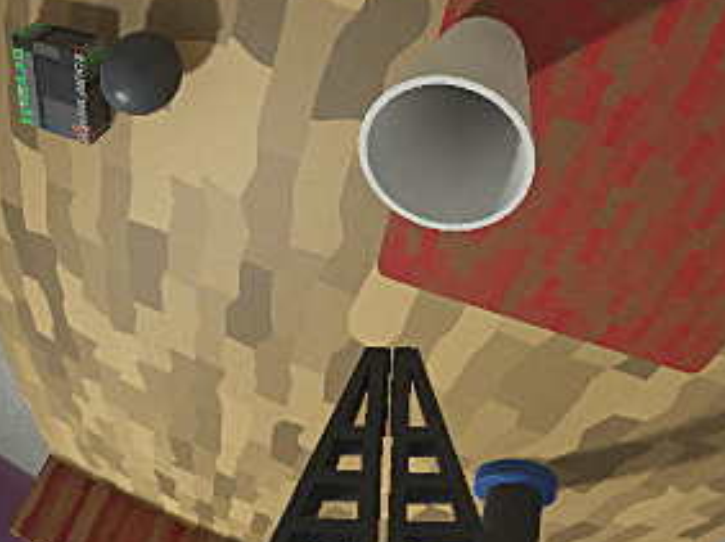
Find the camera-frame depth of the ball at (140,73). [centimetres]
30.1 cm.
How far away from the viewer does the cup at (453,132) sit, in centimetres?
27.2 cm or so.
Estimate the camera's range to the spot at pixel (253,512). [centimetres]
Depth: 86.1 cm.
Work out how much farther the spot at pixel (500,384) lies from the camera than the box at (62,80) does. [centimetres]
It's 12.0 cm deeper.
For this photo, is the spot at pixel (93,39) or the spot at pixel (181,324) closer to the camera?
The spot at pixel (93,39), it seems.
